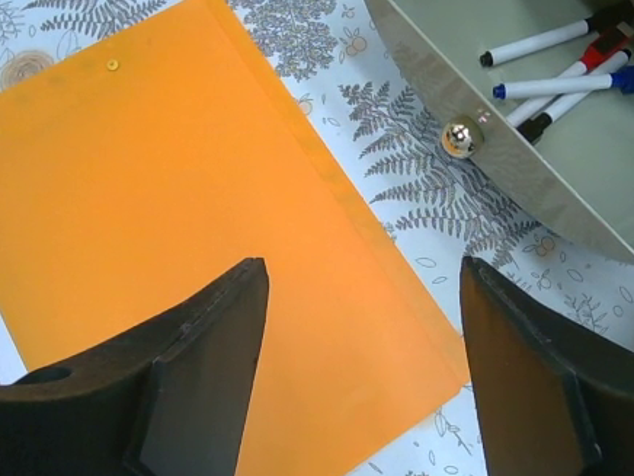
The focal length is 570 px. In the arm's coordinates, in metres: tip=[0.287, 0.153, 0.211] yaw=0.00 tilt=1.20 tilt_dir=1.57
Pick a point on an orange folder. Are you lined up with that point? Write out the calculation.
Orange folder: pixel (157, 162)
Spot straight below the gripper: (364, 338)
Error right in the picture ≈ -0.131 m
Error up in the picture ≈ 0.106 m
Picture right, in the arm's axes = (cos(yaw), sin(yaw)) = (cos(0.00), sin(0.00)) = (1.000, 0.000)
Picture up, in the arm's axes = (-sin(yaw), cos(yaw)) = (0.000, 1.000)
Move = error right × picture right + error up × picture up = -0.131 × (1.000, 0.000) + 0.106 × (0.000, 1.000) = (-0.131, 0.106) m
Target = tip + move = (0.287, 0.153) + (-0.131, 0.106) = (0.156, 0.259) m
Length of the move = √((-0.131)² + 0.106²) = 0.169 m
Lined up (within 0.02 m)? 0.169 ≥ 0.02, so no
